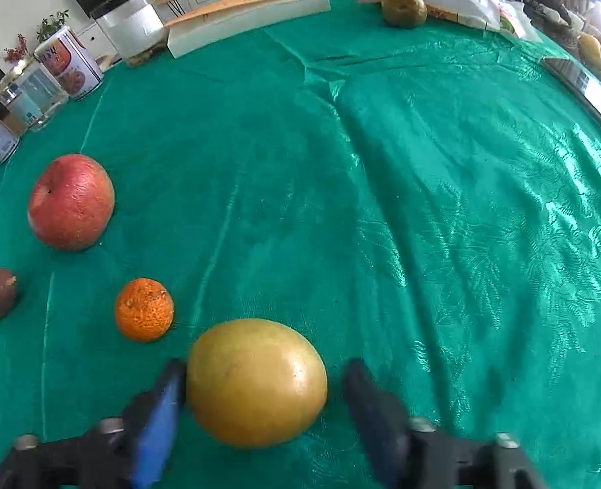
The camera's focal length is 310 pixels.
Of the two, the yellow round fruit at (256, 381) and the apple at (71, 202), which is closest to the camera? the yellow round fruit
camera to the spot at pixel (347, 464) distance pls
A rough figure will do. 4 in
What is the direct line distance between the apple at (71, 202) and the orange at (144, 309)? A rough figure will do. 4 in
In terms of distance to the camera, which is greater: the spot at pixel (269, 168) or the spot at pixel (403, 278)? the spot at pixel (269, 168)
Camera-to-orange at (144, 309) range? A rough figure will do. 5 in
